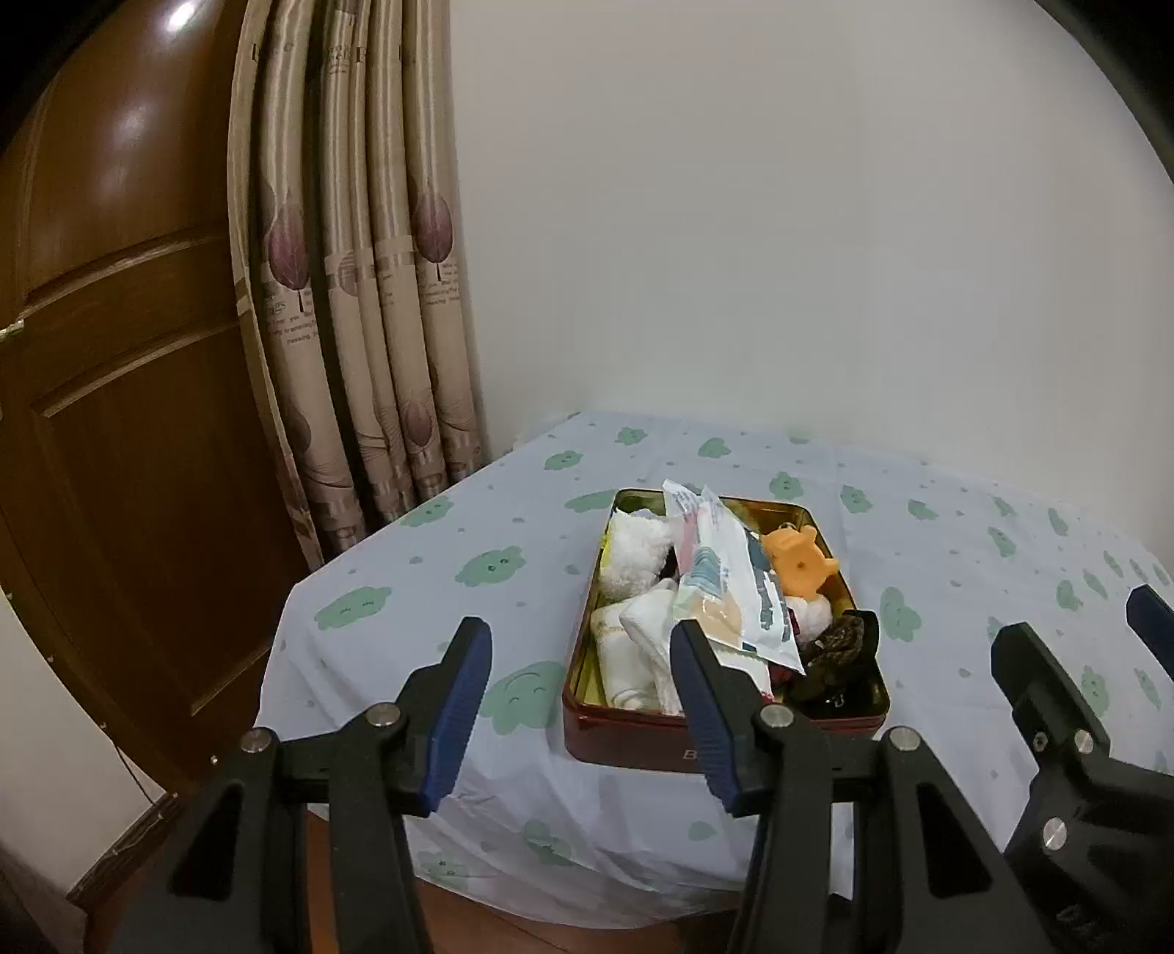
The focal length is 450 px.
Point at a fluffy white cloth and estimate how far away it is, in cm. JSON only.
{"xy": [635, 558], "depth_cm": 29.3}
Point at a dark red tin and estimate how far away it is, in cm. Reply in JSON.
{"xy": [632, 756], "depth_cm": 20.9}
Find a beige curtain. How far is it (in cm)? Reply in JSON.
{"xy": [360, 294], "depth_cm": 62.8}
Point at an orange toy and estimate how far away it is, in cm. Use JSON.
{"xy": [800, 562], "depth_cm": 28.9}
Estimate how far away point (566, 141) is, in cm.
56.4
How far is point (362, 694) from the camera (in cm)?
27.0
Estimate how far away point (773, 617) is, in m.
0.238
